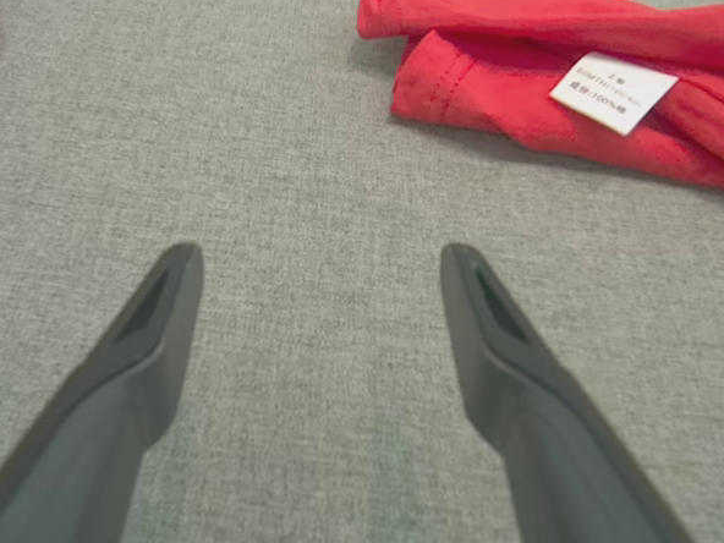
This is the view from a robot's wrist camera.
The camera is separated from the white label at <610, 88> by 18 centimetres.
